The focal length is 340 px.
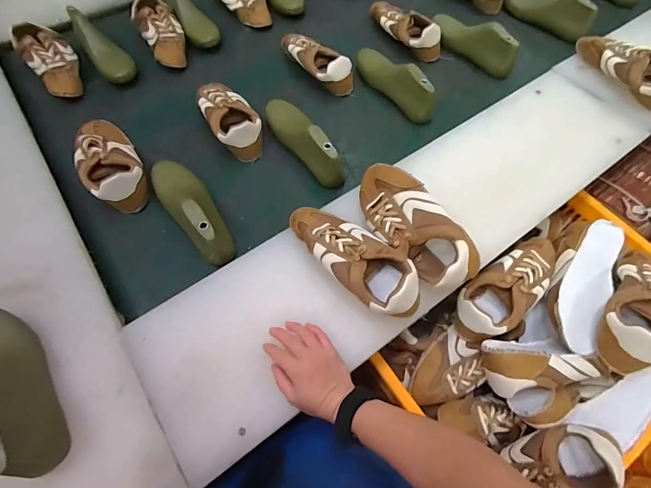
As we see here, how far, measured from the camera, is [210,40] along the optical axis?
2.765 ft

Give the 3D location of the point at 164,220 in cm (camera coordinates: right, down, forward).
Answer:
(-29.2, -4.2, 61.4)

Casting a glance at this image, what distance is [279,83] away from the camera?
789 mm

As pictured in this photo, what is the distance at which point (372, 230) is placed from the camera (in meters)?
0.549

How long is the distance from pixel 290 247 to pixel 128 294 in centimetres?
27.2

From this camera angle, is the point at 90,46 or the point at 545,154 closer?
the point at 545,154

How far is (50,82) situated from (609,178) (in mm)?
1282

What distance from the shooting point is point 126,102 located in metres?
0.763

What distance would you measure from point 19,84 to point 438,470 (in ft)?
3.363

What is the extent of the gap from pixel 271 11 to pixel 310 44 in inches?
9.22

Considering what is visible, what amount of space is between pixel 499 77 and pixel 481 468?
2.801 ft

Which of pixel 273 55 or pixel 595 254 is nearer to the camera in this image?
pixel 595 254

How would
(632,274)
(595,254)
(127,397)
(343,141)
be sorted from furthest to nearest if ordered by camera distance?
(343,141), (595,254), (632,274), (127,397)

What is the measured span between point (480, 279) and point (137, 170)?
0.632 m

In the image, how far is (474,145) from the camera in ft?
2.063

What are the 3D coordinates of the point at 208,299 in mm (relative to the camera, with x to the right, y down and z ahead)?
(-172, 82, 498)

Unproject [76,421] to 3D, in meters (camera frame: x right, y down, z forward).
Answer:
(-0.316, 0.225, 0.428)

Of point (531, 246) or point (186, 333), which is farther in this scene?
point (531, 246)

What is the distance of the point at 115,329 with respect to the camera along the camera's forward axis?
0.494 m

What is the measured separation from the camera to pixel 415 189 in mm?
536

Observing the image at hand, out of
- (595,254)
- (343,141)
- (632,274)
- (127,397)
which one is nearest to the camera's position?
(127,397)

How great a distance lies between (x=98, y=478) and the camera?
405 millimetres

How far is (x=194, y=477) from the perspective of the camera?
16.27 inches
